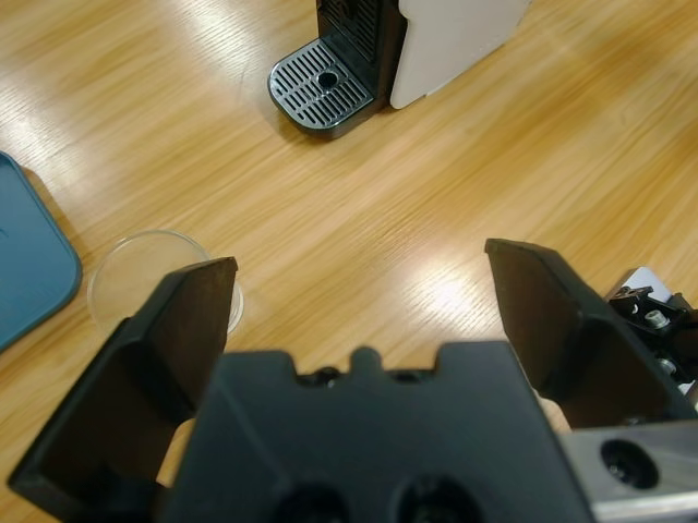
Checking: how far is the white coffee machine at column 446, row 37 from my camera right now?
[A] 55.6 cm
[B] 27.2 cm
[B] 27.2 cm
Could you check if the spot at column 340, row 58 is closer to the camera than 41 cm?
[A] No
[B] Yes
[B] Yes
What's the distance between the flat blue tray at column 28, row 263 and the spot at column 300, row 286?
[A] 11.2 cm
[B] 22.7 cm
[B] 22.7 cm
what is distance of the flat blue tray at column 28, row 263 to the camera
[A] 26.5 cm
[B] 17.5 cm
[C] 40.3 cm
[A] 26.5 cm
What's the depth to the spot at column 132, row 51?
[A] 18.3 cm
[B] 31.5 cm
[B] 31.5 cm
